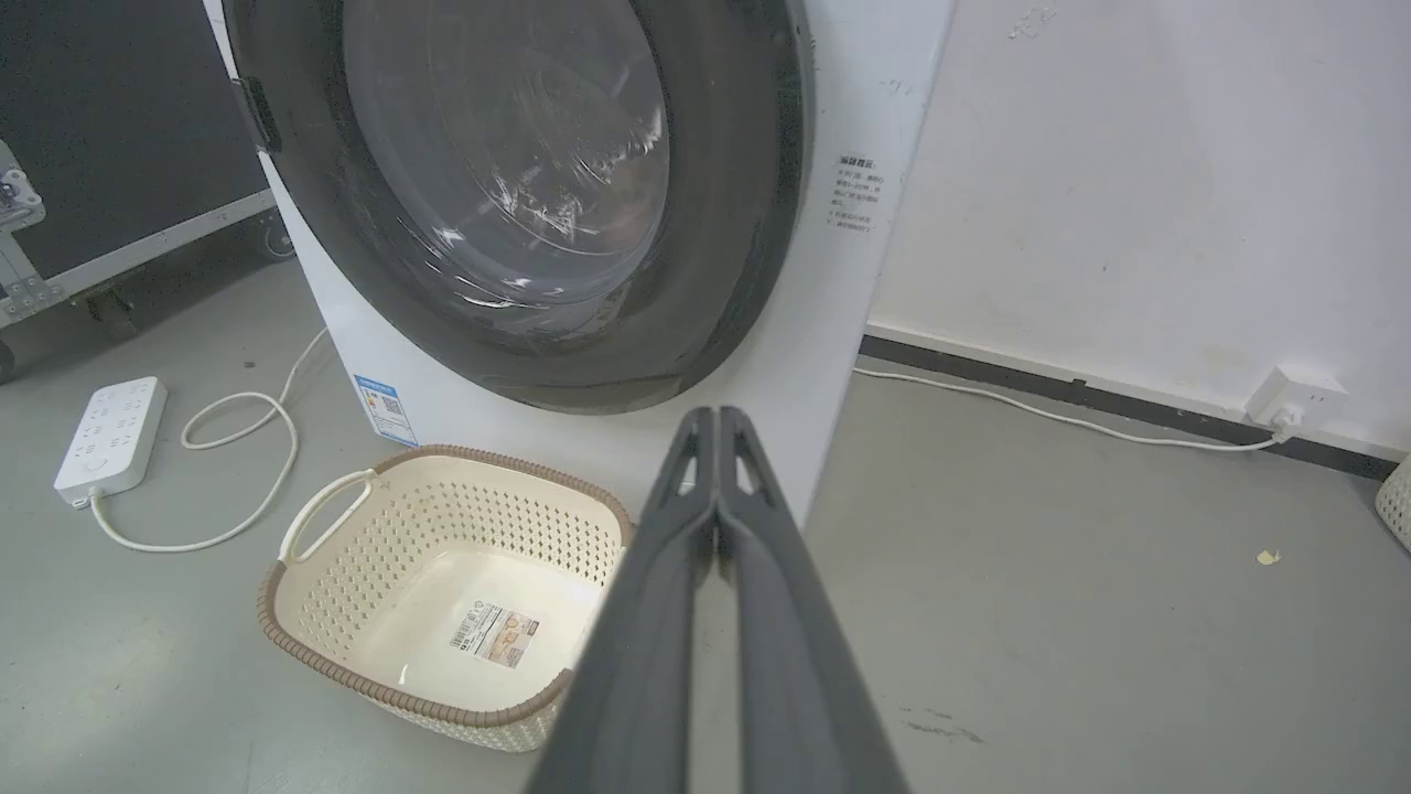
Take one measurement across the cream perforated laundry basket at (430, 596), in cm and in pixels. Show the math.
Real size ≈ 25.8 cm
Endpoints: (385, 707), (490, 453)
Size in the image = √((490 - 385)² + (707 - 453)²) = 275 px
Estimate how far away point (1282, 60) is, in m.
0.596
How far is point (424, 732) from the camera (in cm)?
50.8
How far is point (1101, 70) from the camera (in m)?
0.663
